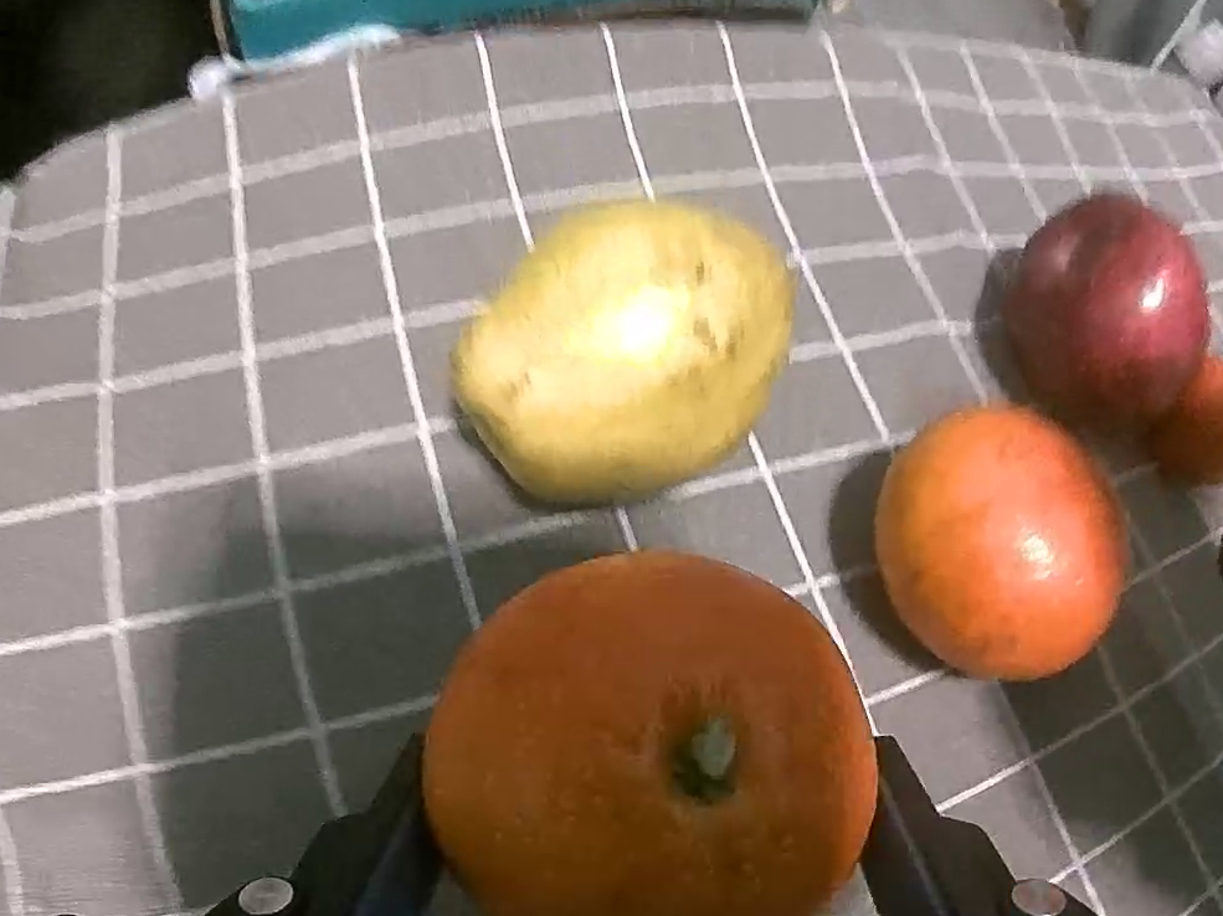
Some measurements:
Operator: If someone behind the camera can't find the yellow fruit at column 628, row 351, should I say check to the left or right of the red apple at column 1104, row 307?
Robot: Left.
Operator: To help a person at the camera spot the red apple, should I tell them it's right or left of the yellow fruit at column 628, row 351?
Robot: Right.
